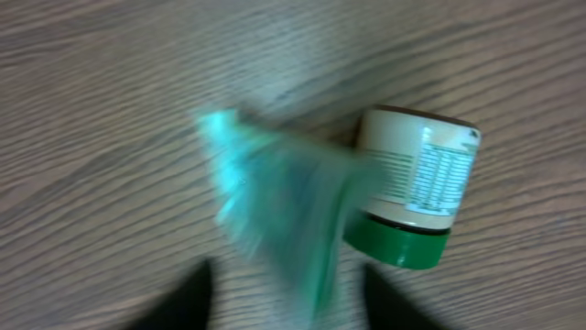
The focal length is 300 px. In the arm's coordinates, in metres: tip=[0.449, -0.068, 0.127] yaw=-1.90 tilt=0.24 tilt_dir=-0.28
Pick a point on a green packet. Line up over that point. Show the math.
Green packet: pixel (296, 184)
Spot straight below the gripper: (293, 180)
Error right in the picture ≈ 0.001 m
Error up in the picture ≈ -0.004 m
Picture right, in the arm's axes = (cos(yaw), sin(yaw)) = (cos(-1.90), sin(-1.90)) = (-0.323, -0.946)
Picture up, in the arm's axes = (-sin(yaw), cos(yaw)) = (0.946, -0.323)
Move = error right · picture right + error up · picture up = 0.001 · (-0.323, -0.946) + (-0.004) · (0.946, -0.323) = (-0.004, 0.000) m
Target = tip + move = (0.449, -0.068) + (-0.004, 0.000) = (0.445, -0.068) m
Length of the move = √((-0.004)² + 0.000²) = 0.004 m
Lined up before the move (within 0.02 m)? 0.004 < 0.02, so yes
